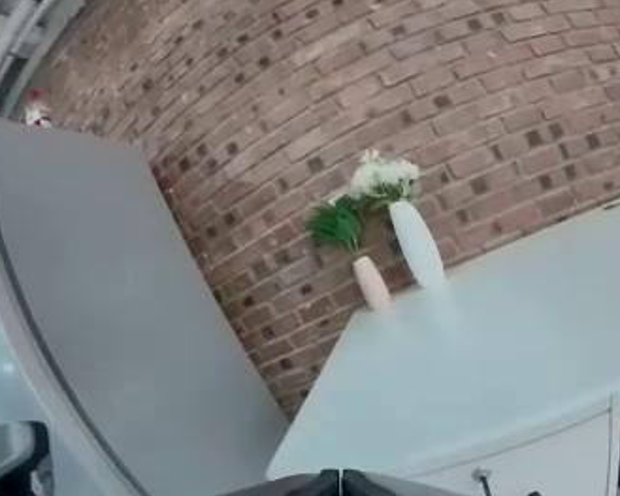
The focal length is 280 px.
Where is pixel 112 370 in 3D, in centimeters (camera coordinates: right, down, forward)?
(-37.1, 20.0, 44.1)

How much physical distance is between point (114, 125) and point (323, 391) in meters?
1.205

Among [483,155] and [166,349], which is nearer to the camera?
[166,349]

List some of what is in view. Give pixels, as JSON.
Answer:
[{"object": "brick wall", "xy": [487, 53]}]

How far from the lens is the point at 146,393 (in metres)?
0.472

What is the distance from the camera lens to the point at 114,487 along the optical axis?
0.303 meters

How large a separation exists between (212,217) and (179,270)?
0.691 ft

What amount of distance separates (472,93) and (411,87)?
0.524ft

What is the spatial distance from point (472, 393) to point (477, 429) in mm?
53

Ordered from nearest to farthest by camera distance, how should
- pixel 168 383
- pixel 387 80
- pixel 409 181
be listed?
pixel 168 383, pixel 409 181, pixel 387 80

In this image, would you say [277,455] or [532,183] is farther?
[532,183]

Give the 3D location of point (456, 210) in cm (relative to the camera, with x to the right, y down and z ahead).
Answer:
(38.5, -11.5, 72.2)

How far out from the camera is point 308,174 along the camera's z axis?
2.699ft

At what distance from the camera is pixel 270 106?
84.0 cm

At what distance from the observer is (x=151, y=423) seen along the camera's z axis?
1.445ft

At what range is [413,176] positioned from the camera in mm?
631

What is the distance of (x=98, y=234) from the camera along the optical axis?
23.01 inches

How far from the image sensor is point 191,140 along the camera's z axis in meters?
0.914
